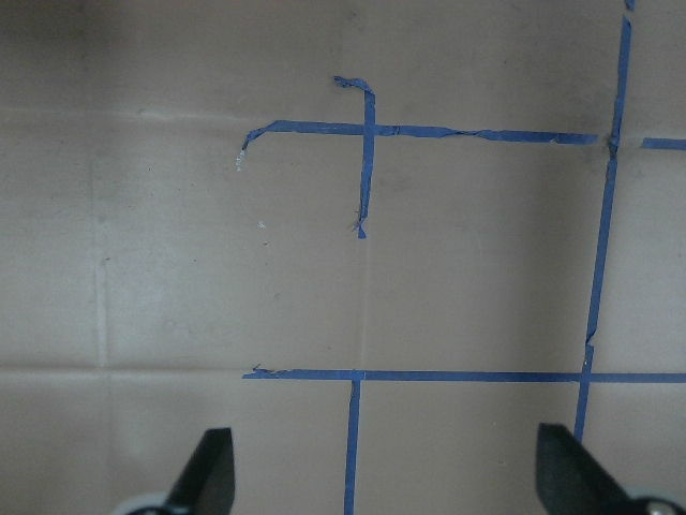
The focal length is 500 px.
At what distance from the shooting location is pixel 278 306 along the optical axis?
0.490m

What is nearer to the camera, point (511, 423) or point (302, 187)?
point (302, 187)

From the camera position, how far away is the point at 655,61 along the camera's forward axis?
470 mm

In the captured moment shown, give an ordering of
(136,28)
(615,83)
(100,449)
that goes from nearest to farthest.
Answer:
(136,28)
(615,83)
(100,449)

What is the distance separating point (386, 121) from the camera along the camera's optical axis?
465 millimetres

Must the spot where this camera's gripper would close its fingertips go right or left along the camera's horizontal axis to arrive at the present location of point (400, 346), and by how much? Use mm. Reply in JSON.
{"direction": "right", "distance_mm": 44}

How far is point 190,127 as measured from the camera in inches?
17.95

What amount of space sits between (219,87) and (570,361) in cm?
44.1

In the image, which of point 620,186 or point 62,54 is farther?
point 620,186

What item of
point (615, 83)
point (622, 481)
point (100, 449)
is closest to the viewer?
point (615, 83)

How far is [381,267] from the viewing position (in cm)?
48.9

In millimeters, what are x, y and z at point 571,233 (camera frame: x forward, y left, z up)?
(495, -225, 24)

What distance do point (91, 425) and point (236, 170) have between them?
0.295 meters

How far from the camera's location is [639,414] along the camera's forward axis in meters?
0.535

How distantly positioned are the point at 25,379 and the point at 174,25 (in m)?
0.367

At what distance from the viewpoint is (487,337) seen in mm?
508

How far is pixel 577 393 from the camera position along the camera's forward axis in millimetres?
525

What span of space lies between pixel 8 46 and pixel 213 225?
0.236 m

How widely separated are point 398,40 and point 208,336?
33.2 centimetres

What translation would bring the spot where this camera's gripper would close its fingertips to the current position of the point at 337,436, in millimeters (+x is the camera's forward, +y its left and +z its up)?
(357, 20, -127)

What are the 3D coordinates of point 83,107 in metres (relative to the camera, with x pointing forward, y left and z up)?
(0.448, 0.236, 0.135)

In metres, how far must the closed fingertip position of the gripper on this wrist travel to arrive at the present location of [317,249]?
0.331

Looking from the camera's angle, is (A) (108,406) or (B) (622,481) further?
(B) (622,481)

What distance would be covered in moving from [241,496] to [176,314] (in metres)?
0.206

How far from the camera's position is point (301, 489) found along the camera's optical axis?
0.525 meters

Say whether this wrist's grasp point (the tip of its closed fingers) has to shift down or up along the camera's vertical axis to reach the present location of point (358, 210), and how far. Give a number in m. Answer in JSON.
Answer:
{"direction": "up", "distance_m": 0.102}

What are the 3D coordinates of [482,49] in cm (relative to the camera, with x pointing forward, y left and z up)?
(45.9, -12.7, 19.1)
